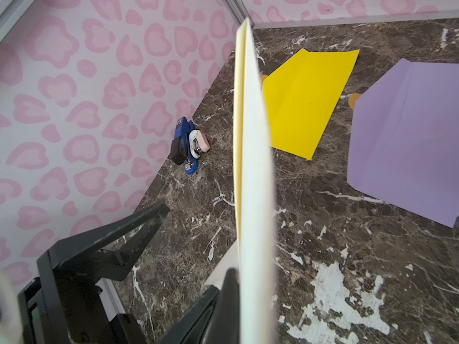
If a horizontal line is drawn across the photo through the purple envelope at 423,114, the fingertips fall below it.
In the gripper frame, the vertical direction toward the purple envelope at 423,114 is down.
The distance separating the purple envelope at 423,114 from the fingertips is 378 mm.
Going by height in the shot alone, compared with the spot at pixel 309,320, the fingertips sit higher.
